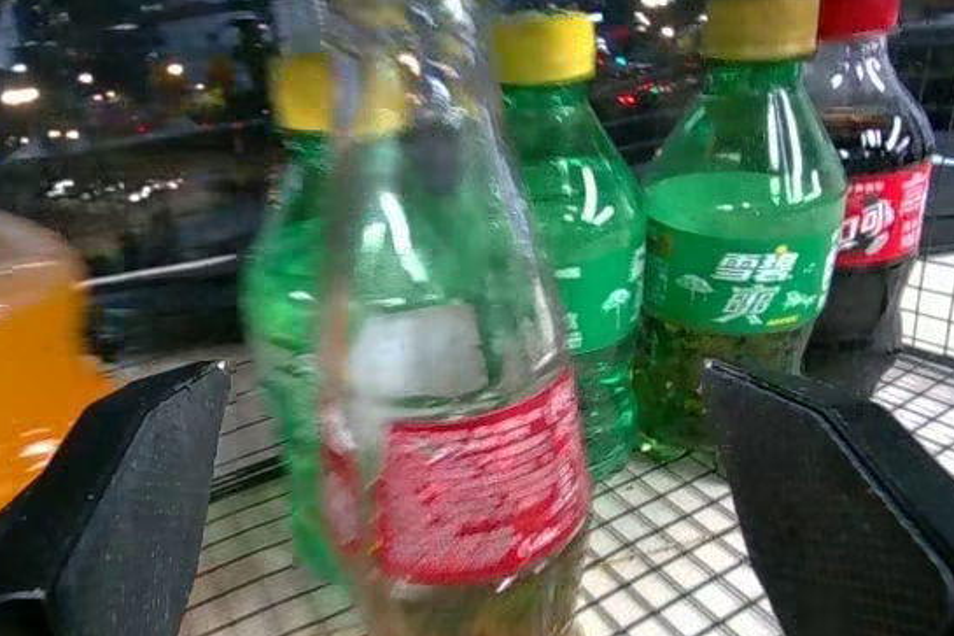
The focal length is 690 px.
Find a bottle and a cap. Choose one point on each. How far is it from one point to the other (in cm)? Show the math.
Bottle: at (585, 193), depth ≈ 19.8 cm
Cap: at (751, 25), depth ≈ 19.3 cm
Offset in the image plane ≈ 6.6 cm
Depth offset = 19.8 - 19.3 = 0.5 cm
Straight-line distance = √(offset in the image plane² + depth offset²) = √(6.6² + 0.5²) = 6.6 cm
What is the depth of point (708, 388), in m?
0.100
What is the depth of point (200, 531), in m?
0.089
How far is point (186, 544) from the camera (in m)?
0.083
